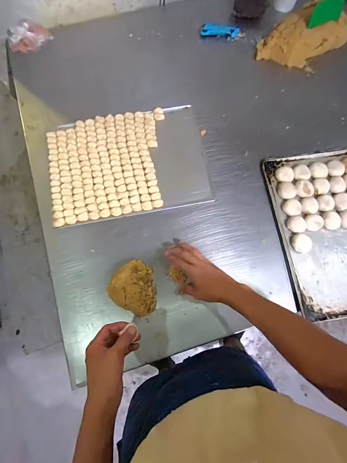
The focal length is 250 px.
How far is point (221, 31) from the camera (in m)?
0.863
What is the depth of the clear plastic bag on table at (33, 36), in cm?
83.9
